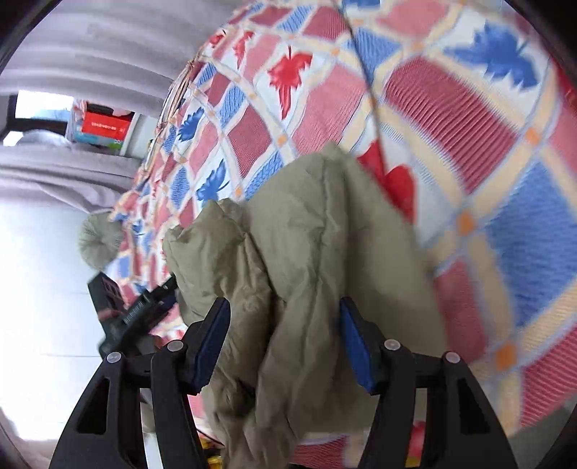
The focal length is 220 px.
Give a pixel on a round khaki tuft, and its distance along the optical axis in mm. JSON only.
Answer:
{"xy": [99, 242], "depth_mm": 969}

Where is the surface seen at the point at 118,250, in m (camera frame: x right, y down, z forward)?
(-0.943, 0.021, 1.025)

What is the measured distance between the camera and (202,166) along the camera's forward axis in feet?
1.688

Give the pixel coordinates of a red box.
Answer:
(104, 126)

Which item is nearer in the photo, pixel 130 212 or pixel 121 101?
pixel 121 101

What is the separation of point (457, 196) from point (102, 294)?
396 millimetres

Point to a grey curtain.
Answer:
(90, 54)

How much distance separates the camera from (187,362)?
69mm

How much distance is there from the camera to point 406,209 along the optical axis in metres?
0.164

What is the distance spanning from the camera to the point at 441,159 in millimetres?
135

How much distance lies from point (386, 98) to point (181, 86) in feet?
2.756

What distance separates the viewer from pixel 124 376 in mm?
57

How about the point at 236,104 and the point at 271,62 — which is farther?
the point at 236,104

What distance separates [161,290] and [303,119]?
29.5 centimetres

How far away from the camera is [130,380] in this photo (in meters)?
0.060

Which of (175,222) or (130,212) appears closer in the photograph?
(175,222)

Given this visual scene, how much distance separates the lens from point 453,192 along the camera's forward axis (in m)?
0.132

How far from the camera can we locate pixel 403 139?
16.4cm

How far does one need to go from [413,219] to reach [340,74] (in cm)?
20.6

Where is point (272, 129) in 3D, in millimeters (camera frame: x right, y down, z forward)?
(-19, -198, 338)
